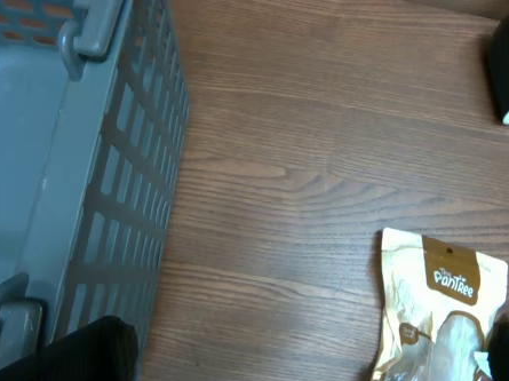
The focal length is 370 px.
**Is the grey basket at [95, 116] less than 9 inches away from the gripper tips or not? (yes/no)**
yes

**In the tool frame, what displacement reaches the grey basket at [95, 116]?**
left 3.6 inches, up 1.5 inches, forward 3.5 inches

